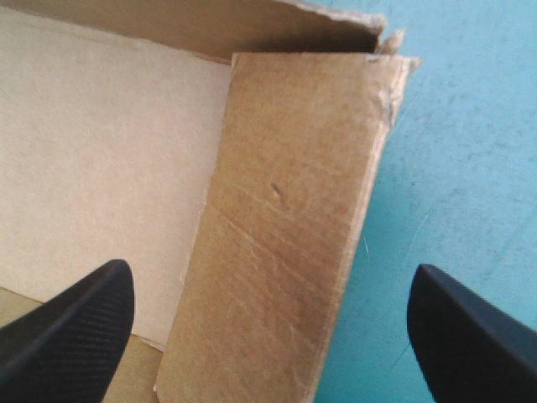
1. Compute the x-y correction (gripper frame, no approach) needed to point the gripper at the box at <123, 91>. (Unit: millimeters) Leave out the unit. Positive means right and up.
(-88, 35)
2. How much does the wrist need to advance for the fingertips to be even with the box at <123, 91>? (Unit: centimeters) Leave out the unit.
15.0
